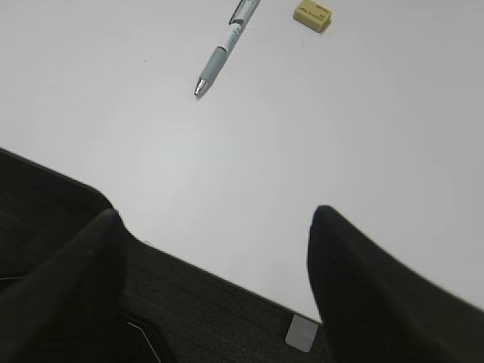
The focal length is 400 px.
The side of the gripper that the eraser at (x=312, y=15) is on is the right.
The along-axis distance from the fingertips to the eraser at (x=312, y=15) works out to 31.6 centimeters.
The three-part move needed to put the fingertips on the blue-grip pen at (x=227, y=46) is 1.4 centimeters right, 0.8 centimeters up and 29.1 centimeters forward.
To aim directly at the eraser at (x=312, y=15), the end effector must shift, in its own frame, up.
